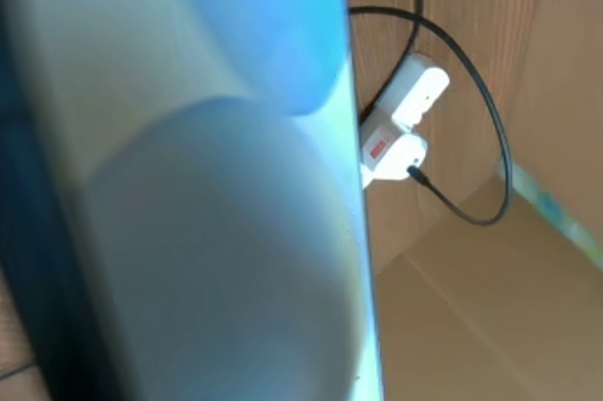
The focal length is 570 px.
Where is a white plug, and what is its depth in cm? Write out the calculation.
Pixel: (394, 149)
Opposite edges: (381, 178), (421, 56)
Span in pixels = √((421 − 381)² + (178 − 56)²) = 128 px
Real span ≈ 11.2 cm
Depth = focal length × real span ÷ span in pixels = 570 × 11.2 ÷ 128 = 49.9 cm
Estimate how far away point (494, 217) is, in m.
0.977
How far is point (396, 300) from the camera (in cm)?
99.1
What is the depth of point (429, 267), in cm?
98.8
